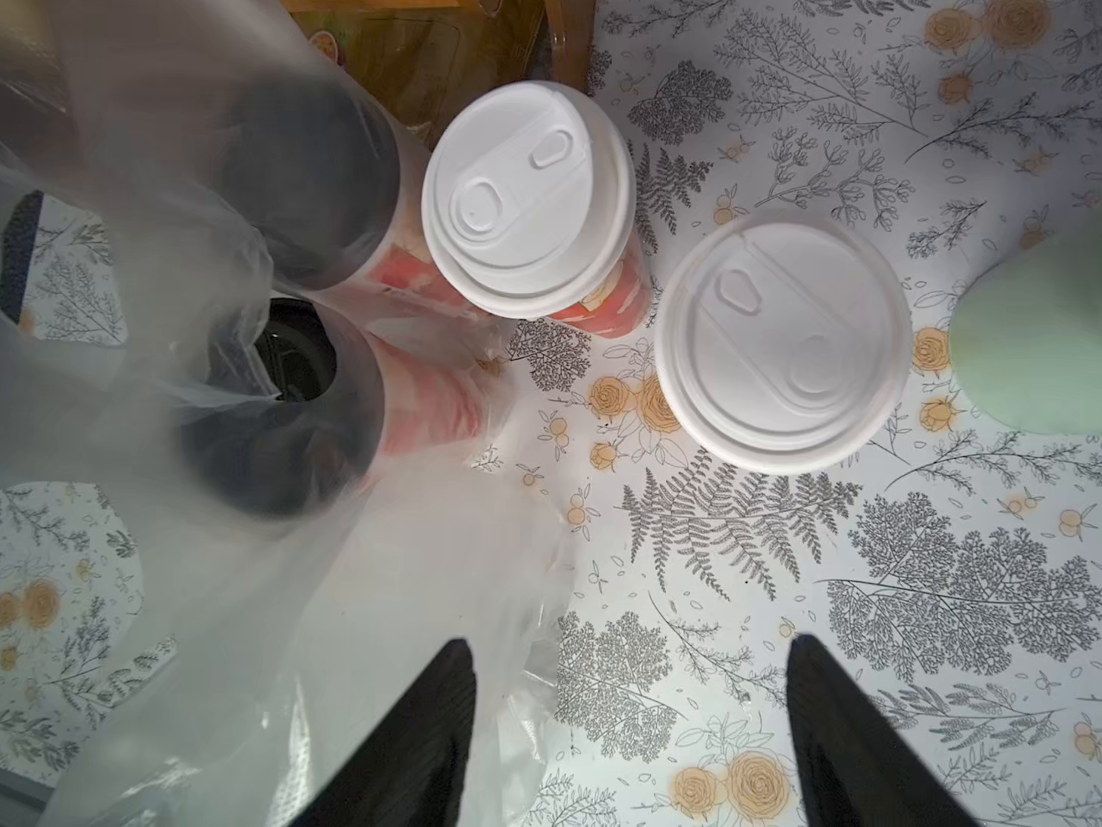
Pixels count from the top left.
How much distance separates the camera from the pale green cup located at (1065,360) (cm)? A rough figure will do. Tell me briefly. About 23 centimeters from the camera.
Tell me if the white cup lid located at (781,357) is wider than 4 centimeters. Yes
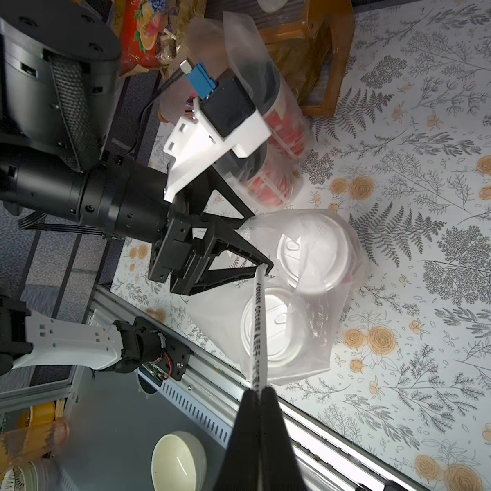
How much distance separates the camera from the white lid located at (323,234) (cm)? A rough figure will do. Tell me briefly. About 32 centimeters from the camera.
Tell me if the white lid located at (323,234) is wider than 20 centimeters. No
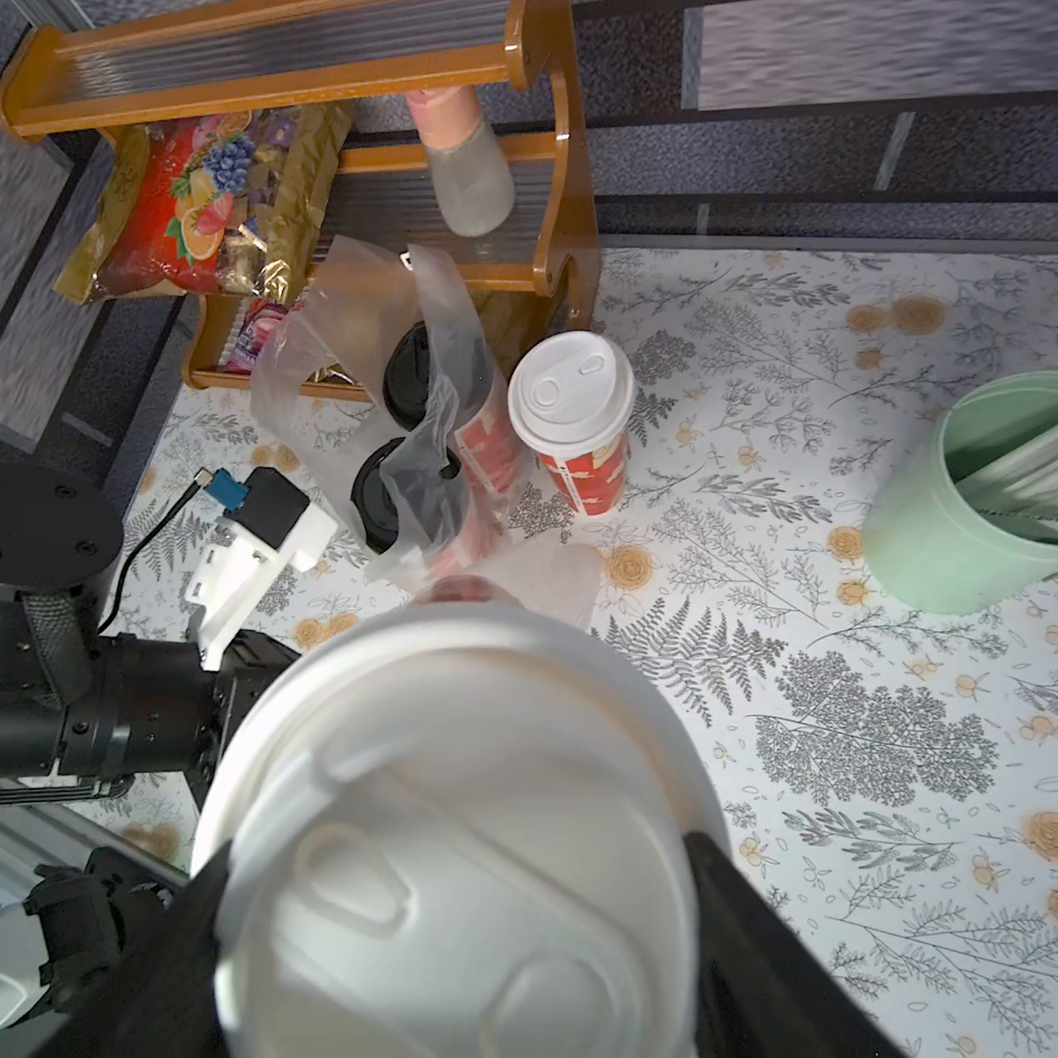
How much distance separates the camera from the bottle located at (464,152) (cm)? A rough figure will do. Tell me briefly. About 45 centimeters from the camera.
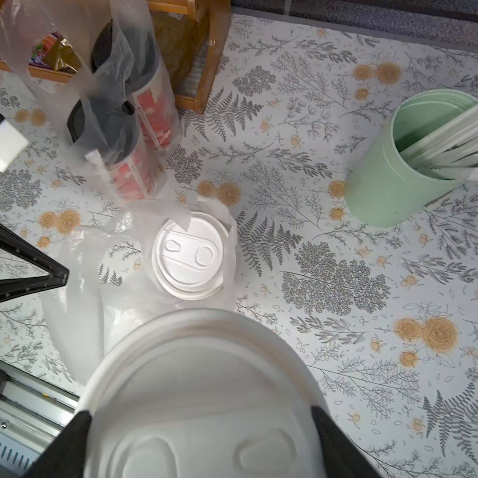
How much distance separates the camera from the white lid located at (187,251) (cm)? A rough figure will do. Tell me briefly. About 31 centimeters from the camera.
